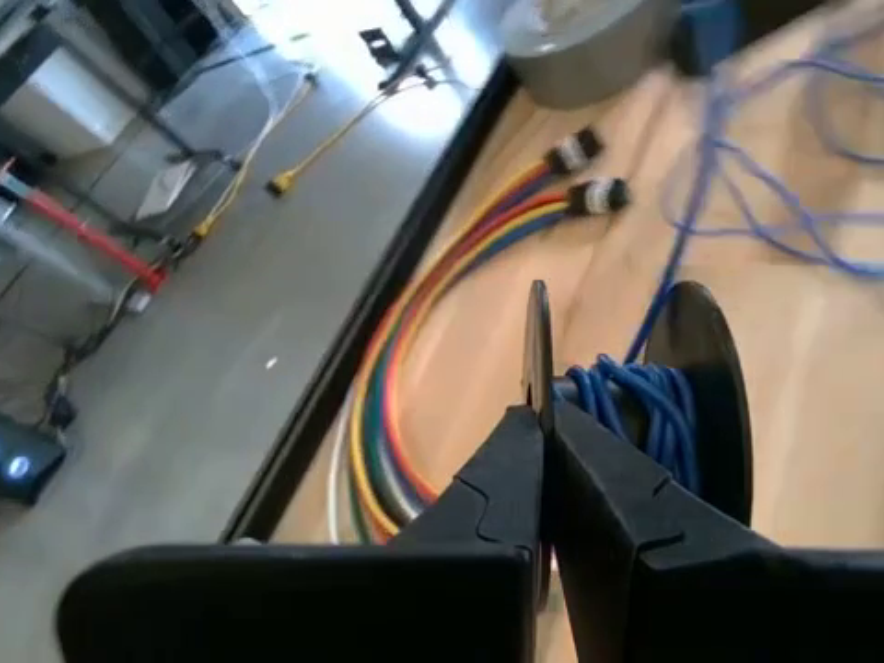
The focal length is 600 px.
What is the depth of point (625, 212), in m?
0.375
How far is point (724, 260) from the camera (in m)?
0.319
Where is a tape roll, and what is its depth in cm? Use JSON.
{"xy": [579, 54], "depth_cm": 42.4}
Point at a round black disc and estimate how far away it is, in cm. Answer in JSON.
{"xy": [689, 347], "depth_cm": 13.3}
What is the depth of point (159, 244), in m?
2.867
